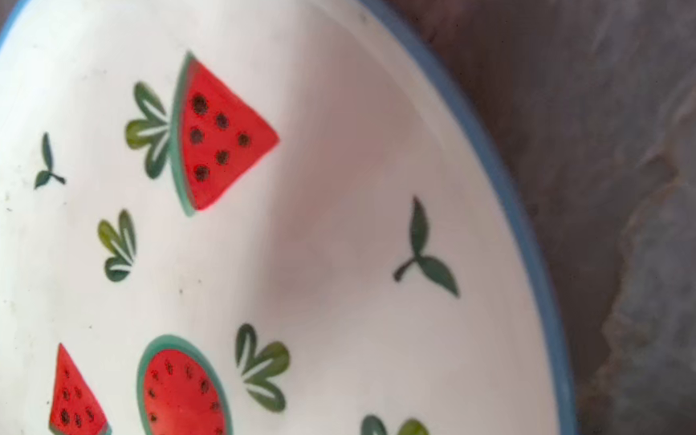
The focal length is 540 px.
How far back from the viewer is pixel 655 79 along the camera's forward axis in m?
0.09

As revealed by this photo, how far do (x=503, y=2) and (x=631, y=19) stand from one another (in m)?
0.02

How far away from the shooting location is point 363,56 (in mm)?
111

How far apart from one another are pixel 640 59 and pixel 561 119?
0.046 feet

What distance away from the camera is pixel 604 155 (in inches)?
3.71

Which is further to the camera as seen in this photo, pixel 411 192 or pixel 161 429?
pixel 161 429

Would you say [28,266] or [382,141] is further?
[28,266]

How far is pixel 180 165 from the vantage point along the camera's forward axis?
14.4 centimetres

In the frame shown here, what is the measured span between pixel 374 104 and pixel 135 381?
109 mm

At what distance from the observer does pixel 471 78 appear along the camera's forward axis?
0.351ft

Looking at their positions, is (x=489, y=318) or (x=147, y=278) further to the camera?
(x=147, y=278)

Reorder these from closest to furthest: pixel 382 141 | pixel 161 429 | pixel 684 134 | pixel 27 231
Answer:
pixel 684 134 → pixel 382 141 → pixel 161 429 → pixel 27 231

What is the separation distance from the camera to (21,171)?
6.96 inches

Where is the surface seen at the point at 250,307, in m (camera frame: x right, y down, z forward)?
(-0.024, 0.022, 0.134)

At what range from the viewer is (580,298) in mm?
97

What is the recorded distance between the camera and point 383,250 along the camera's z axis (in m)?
0.11

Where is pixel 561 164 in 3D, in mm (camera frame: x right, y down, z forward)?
(38, -8, 98)

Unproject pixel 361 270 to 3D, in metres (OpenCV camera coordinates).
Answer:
(0.003, 0.011, 0.116)

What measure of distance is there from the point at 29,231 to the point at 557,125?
165 mm

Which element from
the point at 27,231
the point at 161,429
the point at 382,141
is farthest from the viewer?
the point at 27,231

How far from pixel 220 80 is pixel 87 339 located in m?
0.10

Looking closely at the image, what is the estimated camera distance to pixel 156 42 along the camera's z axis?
0.14 meters

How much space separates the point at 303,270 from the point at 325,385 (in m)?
0.03
